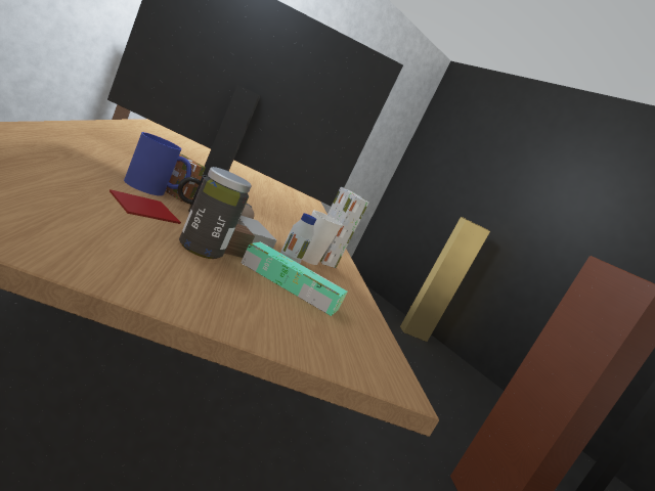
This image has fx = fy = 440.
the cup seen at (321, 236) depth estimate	37.4 in
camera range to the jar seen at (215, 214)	27.2 in
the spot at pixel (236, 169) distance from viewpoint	69.7 in
